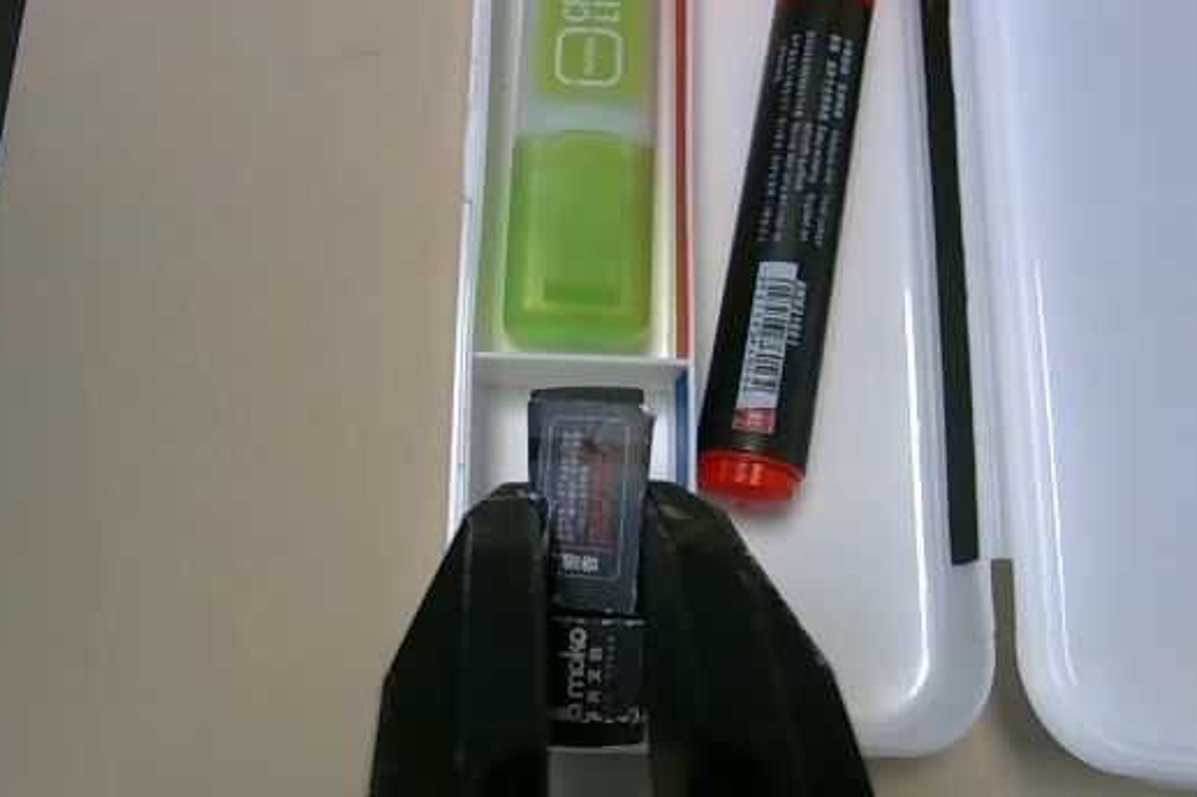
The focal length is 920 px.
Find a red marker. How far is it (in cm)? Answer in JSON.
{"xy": [755, 422], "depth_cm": 14.4}
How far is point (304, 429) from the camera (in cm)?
15.6
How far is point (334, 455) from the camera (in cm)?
15.5
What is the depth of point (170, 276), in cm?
16.1
